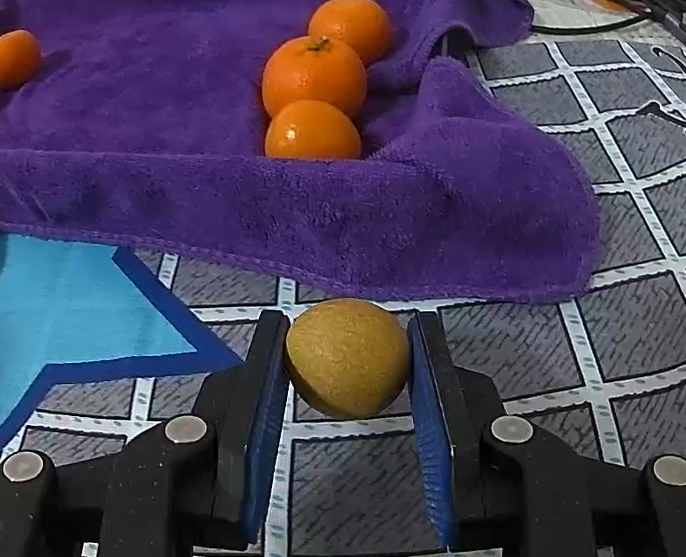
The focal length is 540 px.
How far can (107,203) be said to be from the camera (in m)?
0.172

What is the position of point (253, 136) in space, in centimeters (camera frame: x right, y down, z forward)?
(-3.6, -5.6, 20.9)

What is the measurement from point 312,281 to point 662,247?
0.117 metres

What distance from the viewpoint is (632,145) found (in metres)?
0.189

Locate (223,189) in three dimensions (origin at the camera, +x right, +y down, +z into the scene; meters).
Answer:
(-0.036, -0.026, 0.157)

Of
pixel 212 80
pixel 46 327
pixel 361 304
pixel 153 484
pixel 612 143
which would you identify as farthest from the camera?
pixel 212 80

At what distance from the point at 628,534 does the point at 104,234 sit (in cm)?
18.2

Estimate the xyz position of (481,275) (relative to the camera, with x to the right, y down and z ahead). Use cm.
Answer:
(4.1, 0.0, 15.6)

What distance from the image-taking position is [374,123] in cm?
20.5

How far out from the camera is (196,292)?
0.172m

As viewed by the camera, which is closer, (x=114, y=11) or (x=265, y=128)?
(x=265, y=128)

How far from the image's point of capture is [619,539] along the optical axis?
0.227ft

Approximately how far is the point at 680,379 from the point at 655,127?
0.114 meters

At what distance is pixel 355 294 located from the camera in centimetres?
16.4

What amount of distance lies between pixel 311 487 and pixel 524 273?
85mm

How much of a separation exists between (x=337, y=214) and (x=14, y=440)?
12.3 centimetres

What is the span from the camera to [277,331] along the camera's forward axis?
4.35 inches

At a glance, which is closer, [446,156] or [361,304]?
[361,304]

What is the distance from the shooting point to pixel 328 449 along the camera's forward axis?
136mm

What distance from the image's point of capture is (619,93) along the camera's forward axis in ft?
0.683

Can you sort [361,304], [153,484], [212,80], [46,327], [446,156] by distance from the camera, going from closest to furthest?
1. [153,484]
2. [361,304]
3. [446,156]
4. [46,327]
5. [212,80]

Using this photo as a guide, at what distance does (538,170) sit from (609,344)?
5.5 centimetres

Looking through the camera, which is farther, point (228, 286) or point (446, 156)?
point (228, 286)
